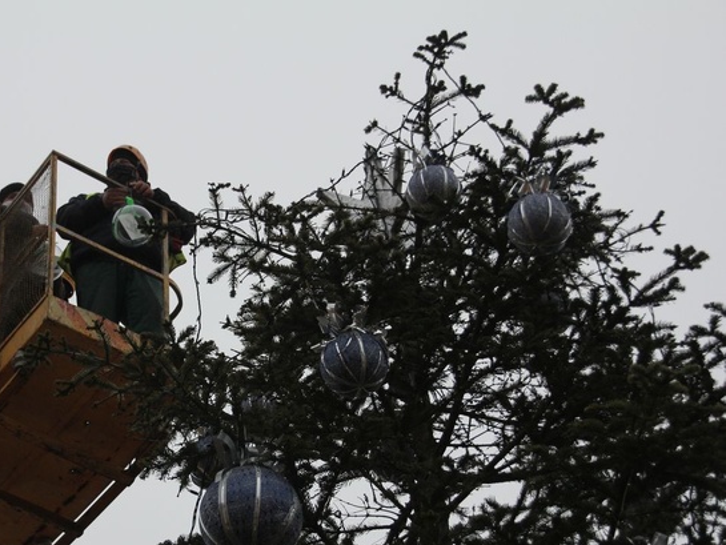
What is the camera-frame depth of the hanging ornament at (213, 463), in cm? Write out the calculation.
Opposite edges: (205, 433), (205, 487)
Actual size across the view ≈ 27.3 cm
Size in pixels = 487 - 433 = 54 px
Focal length ≈ 3010 px
Distance = focal length × actual size / size in pixels = 3010 × 27.3 / 54 = 1521.7 cm
